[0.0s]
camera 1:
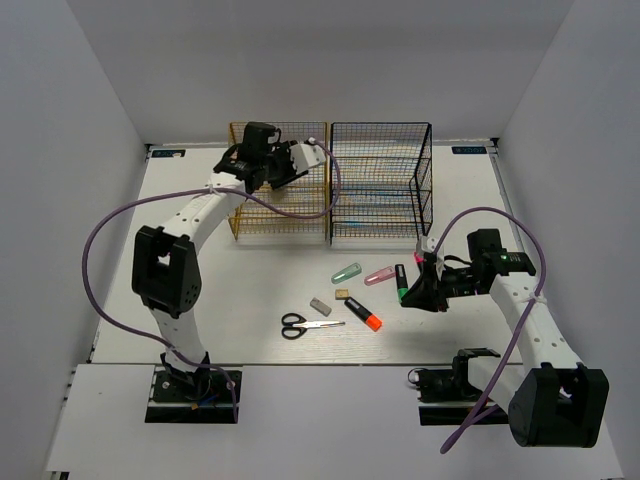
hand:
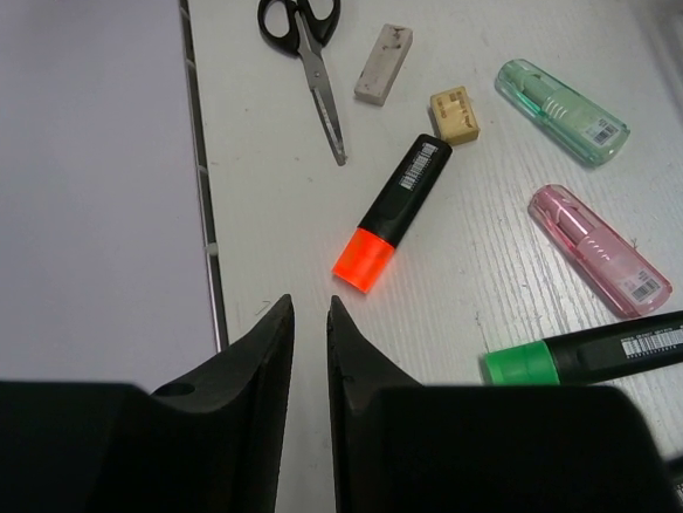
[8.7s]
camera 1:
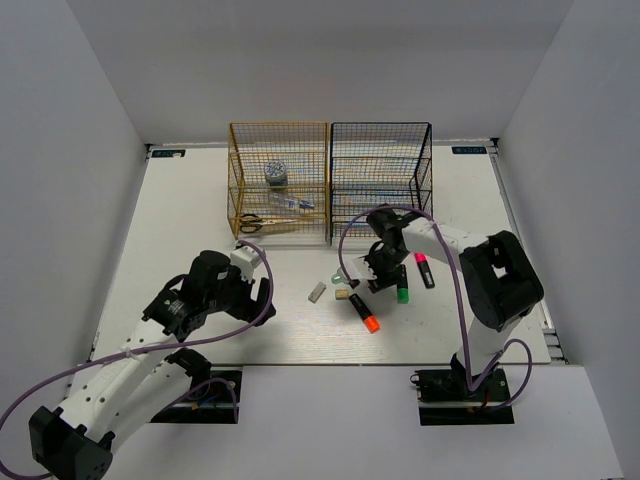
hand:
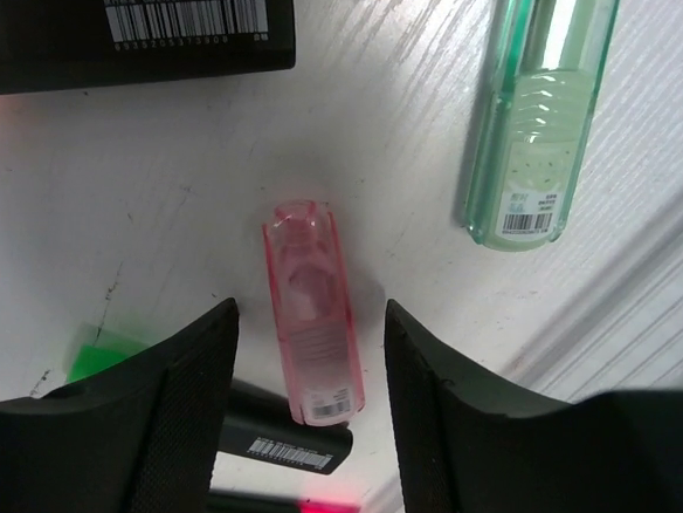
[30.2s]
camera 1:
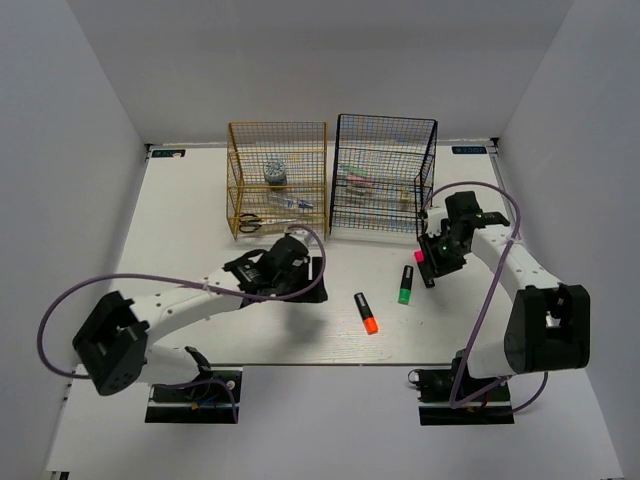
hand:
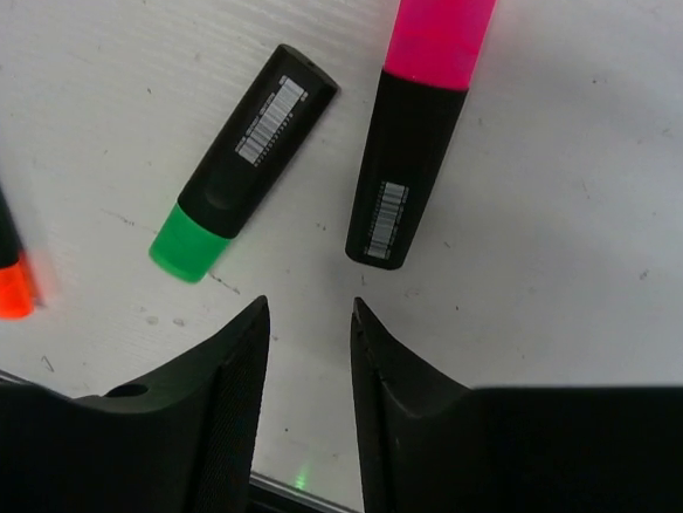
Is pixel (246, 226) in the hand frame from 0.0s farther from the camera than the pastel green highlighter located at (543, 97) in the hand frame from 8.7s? yes
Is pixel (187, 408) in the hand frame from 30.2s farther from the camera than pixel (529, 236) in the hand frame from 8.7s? no
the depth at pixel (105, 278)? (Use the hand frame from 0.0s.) 13 in
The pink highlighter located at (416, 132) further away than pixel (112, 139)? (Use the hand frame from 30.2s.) no
